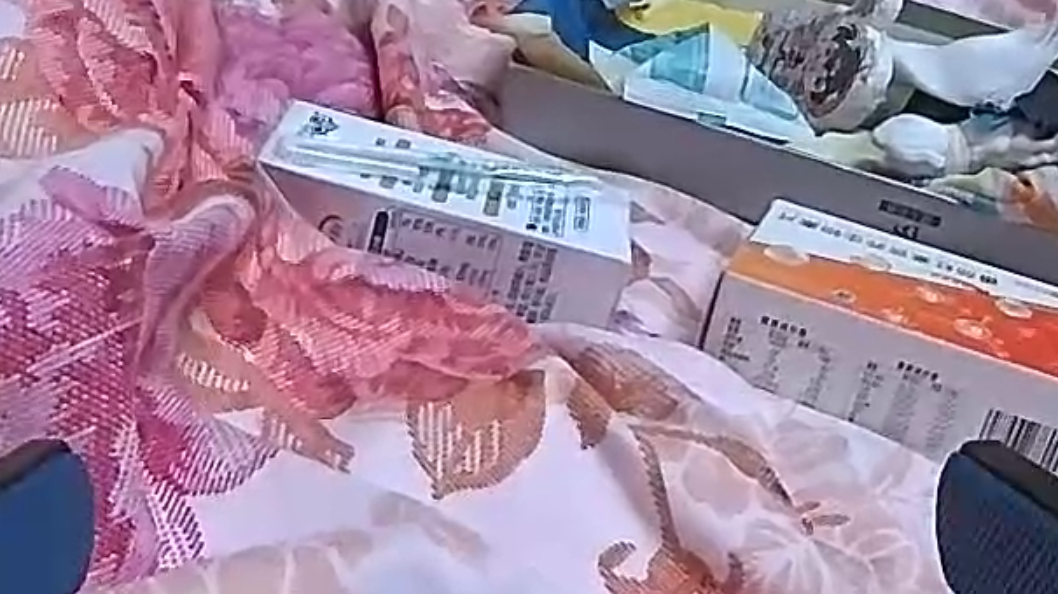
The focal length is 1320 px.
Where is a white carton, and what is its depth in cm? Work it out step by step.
Location: (534, 231)
Edges: (277, 127), (629, 277)
Span in pixels = √((629 - 277)² + (277 - 127)²) = 383 px
Actual span ≈ 11.1 cm
Distance from the camera = focal length × actual span / span in pixels = 1320 × 11.1 / 383 = 38.3 cm
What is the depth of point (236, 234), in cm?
29.5
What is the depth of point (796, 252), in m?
0.388
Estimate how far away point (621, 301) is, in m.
0.397
